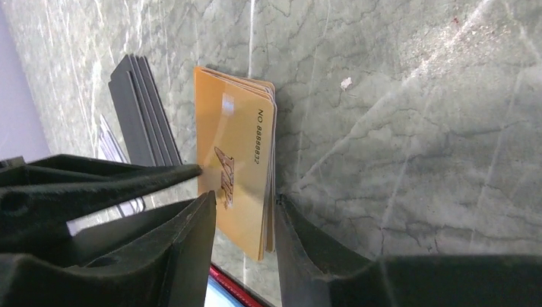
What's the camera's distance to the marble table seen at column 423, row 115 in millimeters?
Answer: 96 mm.
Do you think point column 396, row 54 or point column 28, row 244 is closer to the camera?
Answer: Point column 396, row 54.
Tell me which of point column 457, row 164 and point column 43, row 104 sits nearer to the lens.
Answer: Point column 457, row 164.
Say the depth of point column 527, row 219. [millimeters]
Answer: 84 mm.
